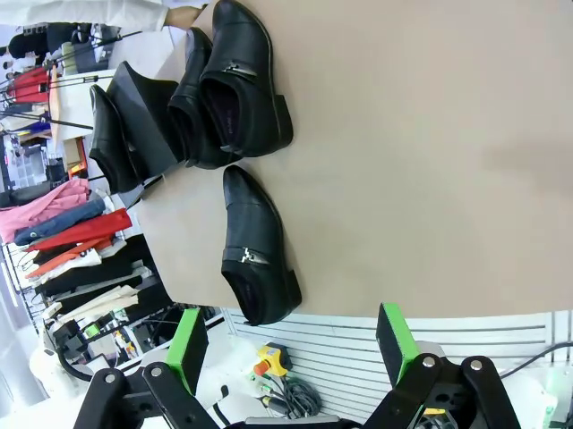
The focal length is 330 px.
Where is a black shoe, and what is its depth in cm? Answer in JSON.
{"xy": [260, 277], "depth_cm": 50.2}
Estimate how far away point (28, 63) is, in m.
2.513
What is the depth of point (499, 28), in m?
0.227
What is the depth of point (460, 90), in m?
0.282
